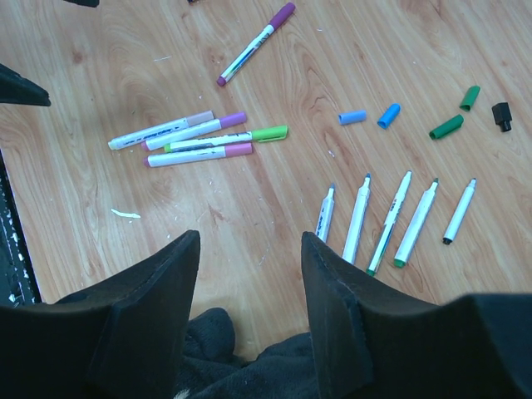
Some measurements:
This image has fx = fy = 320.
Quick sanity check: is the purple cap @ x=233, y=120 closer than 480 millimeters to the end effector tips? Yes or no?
Yes
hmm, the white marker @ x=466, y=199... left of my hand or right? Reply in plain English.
I'd say right.
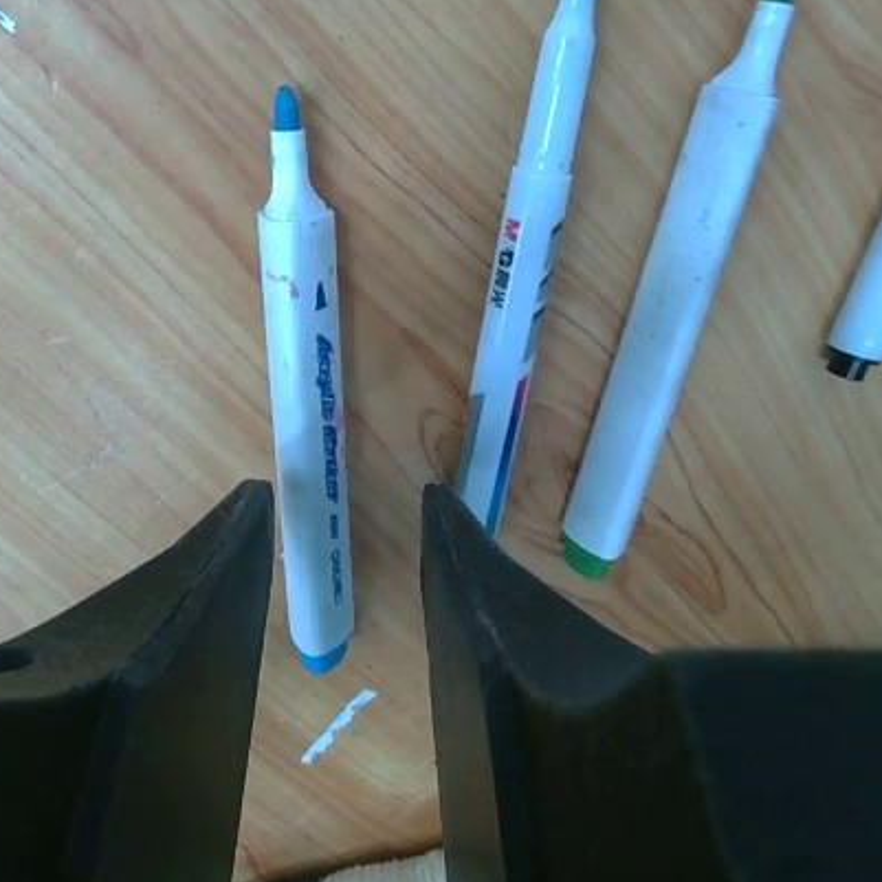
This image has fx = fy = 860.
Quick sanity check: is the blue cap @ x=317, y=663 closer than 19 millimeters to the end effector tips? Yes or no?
No
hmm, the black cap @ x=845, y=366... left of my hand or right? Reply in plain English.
I'd say right.
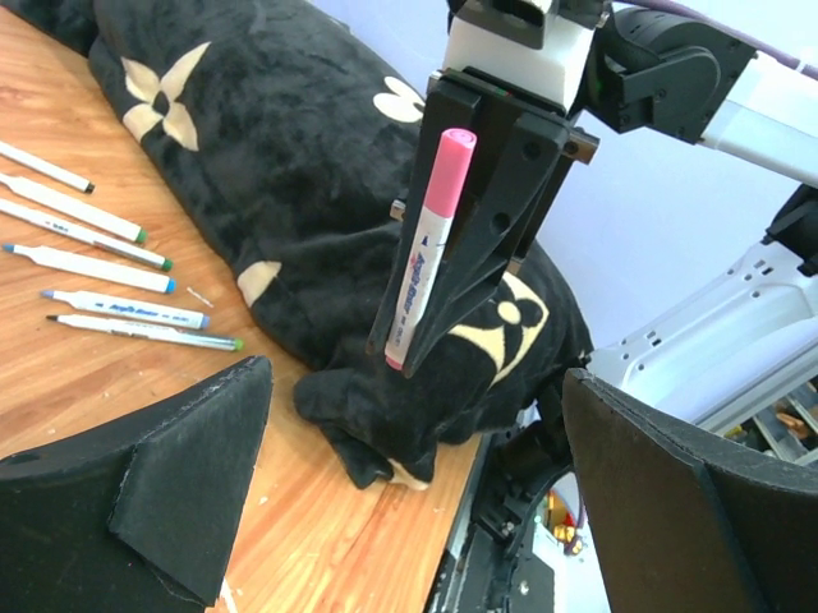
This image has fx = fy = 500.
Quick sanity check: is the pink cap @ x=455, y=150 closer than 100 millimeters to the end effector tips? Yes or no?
Yes
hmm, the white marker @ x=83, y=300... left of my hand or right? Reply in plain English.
I'd say left.
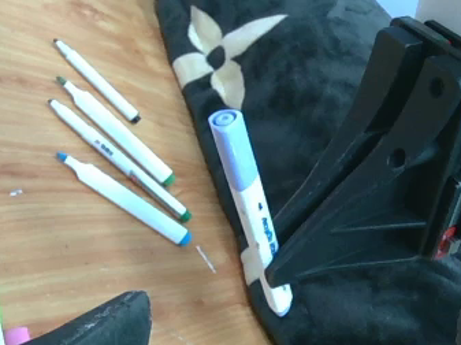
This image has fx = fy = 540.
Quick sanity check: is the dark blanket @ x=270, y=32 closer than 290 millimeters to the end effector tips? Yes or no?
No
